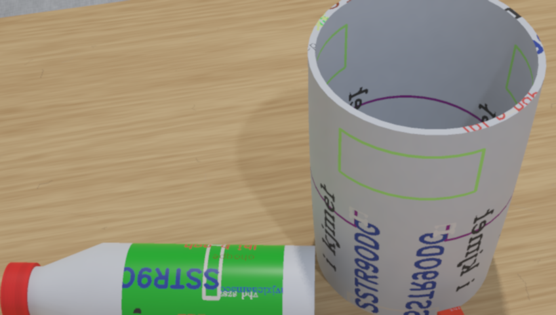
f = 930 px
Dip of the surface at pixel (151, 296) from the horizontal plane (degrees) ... 39
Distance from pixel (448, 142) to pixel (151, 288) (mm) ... 160
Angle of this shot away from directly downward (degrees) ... 43
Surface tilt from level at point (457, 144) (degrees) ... 90
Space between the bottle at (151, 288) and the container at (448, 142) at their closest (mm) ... 6
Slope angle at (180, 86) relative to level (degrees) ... 0
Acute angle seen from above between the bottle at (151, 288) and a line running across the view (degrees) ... 2
